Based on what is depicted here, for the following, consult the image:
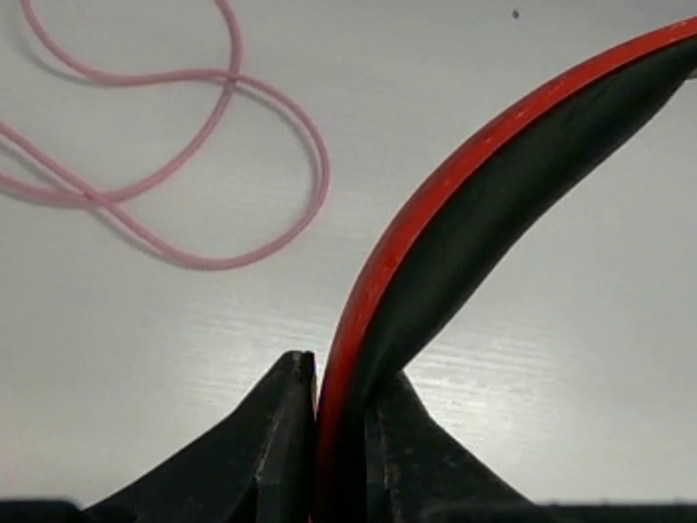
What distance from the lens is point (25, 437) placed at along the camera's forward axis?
32.3 centimetres

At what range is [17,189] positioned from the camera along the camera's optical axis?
358 millimetres

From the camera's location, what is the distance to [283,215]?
0.391 m

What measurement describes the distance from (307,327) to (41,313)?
11.9 cm

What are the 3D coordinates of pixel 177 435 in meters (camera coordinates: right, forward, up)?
(-0.074, 0.340, -0.076)

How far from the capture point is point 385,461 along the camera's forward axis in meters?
0.090

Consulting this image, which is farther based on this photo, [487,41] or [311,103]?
[487,41]

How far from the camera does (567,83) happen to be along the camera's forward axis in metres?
0.118

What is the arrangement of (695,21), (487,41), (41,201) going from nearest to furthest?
1. (695,21)
2. (41,201)
3. (487,41)

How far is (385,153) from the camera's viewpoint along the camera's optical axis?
1.380 feet

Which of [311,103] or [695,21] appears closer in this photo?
[695,21]

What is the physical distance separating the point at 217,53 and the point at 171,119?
1.88 inches

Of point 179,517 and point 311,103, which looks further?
point 311,103

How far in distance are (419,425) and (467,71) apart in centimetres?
38.3

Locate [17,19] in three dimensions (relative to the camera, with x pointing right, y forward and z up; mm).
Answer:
(-161, 387, 118)

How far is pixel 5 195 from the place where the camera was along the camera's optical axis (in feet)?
1.166

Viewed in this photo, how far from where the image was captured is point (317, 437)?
0.115 metres

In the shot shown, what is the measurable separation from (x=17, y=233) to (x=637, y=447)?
322 millimetres

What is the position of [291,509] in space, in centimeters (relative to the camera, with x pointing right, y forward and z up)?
(-0.7, 9.1, -2.9)

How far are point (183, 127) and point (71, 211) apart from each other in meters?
0.070

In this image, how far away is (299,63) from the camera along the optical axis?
16.72 inches

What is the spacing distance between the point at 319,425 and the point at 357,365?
0.035 feet

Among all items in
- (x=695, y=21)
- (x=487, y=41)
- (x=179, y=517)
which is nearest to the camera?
(x=179, y=517)
